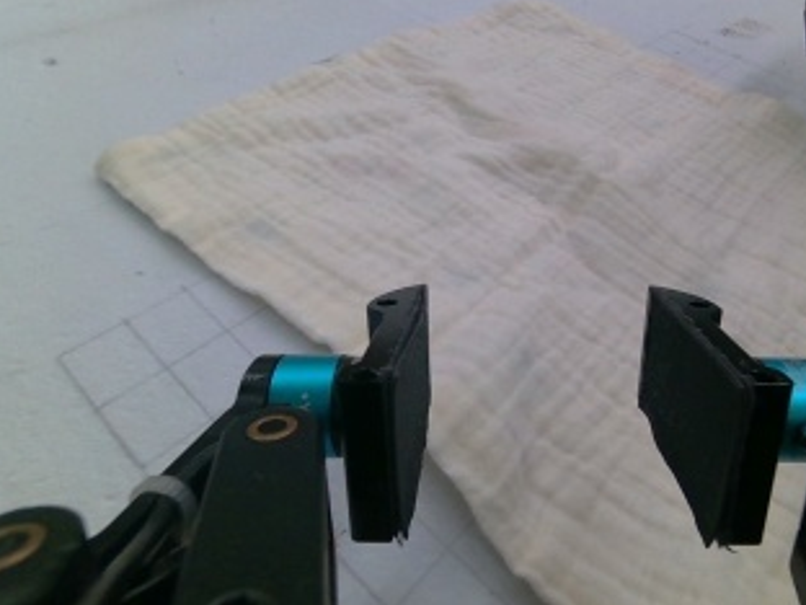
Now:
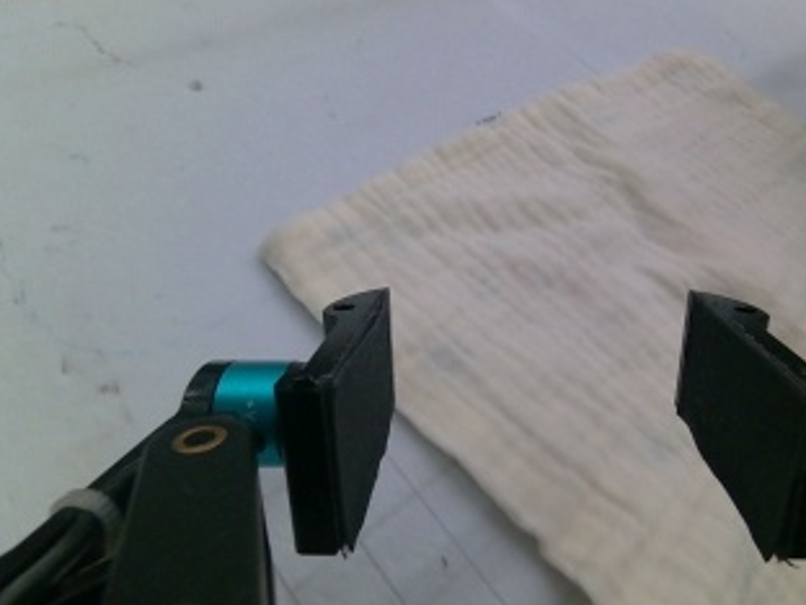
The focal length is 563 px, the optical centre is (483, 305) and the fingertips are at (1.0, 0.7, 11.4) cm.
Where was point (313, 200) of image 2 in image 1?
[150, 129]
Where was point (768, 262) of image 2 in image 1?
[585, 141]
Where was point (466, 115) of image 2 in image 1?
[304, 60]
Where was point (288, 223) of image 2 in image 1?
[120, 144]
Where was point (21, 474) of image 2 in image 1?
out of view
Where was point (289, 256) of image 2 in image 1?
[119, 167]
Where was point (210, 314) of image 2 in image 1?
[43, 218]
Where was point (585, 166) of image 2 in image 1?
[414, 87]
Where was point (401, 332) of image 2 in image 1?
[218, 211]
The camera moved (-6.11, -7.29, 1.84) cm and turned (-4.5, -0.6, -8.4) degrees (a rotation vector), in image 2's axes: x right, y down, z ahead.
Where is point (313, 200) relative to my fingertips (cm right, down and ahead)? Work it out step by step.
In image 1: (150, 129)
Lens distortion: small
Without the rotation = (150, 129) rotated by (4.5, 0.6, 8.4) degrees = (181, 32)
Parallax in y = 32 − 200 = -168 px
Pixels from centre = 32 − 305 = -273 px
Depth = (focal length × move down − pixels from centre × move ahead) / parallax = (563 × (-7.29) − (-273) × 1.84) / (-168) = (-4104.27 − (-502.32)) / (-168) = -3601.95 / (-168) = 21.4 cm
Right of the camera = (x − centre x) × depth / focal length = (313 − 483) × 21.4 / 563 = -6.5 cm
Down from the camera = (y − centre y) × depth / focal length = (200 − 305) × 21.4 / 563 = -4.0 cm
Offset = (right, down, depth) − fingertips = (-6.5, -4.0, 21.4) − (1.0, 0.7, 11.4) = (-7.5, -4.7, 10.0) cm
Would the fingertips close on that exact spot? no
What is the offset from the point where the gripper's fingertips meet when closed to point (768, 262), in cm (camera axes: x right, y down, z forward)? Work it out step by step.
In image 1: (585, 141)
Lens distortion: small
Without the rotation = (585, 141) rotated by (4.5, 0.6, 8.4) degrees = (621, 109)
Parallax in y = 109 − 262 = -153 px
Pixels from centre = 109 − 305 = -196 px
Depth = (focal length × move down − pixels from centre × move ahead) / parallax = (563 × (-7.29) − (-196) × 1.84) / (-153) = (-4104.27 − (-360.64)) / (-153) = -3743.63 / (-153) = 24.5 cm
Right of the camera = (x − centre x) × depth / focal length = (768 − 483) × 24.5 / 563 = 12.4 cm
Down from the camera = (y − centre y) × depth / focal length = (262 − 305) × 24.5 / 563 = -1.9 cm
Offset = (right, down, depth) − fingertips = (12.4, -1.9, 24.5) − (1.0, 0.7, 11.4) = (11.4, -2.6, 13.1) cm
Would the fingertips close on that exact spot? no
